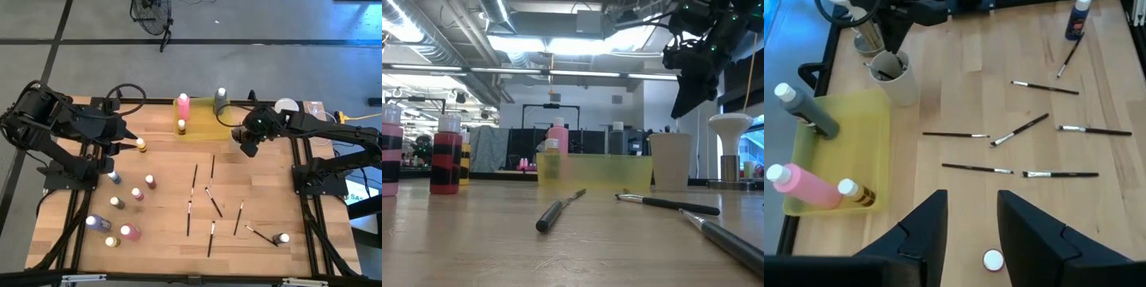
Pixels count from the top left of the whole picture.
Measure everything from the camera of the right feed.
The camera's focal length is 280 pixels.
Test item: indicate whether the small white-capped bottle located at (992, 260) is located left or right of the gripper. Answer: Right.
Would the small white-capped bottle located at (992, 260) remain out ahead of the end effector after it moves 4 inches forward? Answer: Yes.
